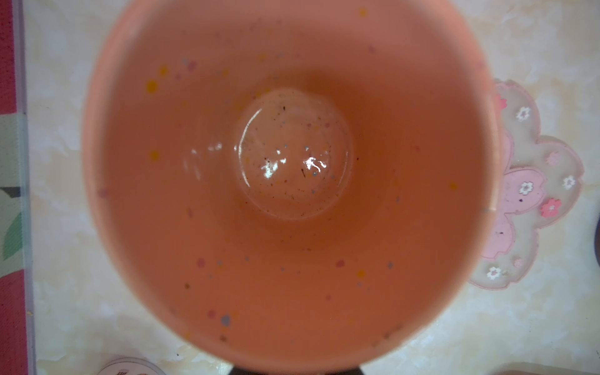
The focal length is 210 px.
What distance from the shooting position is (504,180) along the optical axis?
16.3 centimetres

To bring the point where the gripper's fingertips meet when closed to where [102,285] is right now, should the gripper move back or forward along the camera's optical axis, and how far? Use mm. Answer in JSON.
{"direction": "forward", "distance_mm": 83}

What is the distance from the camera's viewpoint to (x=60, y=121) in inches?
6.13

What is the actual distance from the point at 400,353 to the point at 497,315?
3.57 inches

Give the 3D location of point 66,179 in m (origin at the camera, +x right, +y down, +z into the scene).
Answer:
(-0.179, -0.003, 0.163)

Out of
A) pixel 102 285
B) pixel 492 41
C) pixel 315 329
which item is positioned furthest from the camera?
pixel 102 285

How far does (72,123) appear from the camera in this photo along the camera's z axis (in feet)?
0.51

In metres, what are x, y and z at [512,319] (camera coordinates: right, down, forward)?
(0.192, 0.113, 0.185)

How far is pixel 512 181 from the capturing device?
163 mm

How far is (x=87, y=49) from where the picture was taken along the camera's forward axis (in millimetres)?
148

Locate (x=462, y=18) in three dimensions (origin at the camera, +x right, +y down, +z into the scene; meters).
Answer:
(0.115, -0.107, 0.145)

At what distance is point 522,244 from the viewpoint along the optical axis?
17.2cm

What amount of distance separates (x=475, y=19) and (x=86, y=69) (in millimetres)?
277

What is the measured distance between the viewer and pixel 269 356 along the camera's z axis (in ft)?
0.18

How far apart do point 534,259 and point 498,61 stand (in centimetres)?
15.4

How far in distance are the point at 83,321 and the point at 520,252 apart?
1.240ft

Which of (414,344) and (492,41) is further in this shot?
(414,344)

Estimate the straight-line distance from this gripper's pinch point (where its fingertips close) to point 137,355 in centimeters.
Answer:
19.7

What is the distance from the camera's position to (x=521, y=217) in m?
0.17

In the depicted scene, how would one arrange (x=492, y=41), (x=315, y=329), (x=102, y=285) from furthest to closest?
(x=102, y=285) > (x=492, y=41) > (x=315, y=329)

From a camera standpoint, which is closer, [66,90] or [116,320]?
[66,90]

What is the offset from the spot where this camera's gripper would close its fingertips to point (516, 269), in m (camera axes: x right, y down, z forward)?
(0.186, 0.017, 0.081)

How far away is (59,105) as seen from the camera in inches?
6.06

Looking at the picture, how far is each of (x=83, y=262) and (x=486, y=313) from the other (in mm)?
348

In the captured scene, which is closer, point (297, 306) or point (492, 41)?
point (297, 306)

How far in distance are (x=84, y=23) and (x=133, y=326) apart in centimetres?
22.7

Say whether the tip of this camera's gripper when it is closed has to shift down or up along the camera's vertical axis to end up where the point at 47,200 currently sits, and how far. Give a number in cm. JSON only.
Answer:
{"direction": "up", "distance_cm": 3.8}
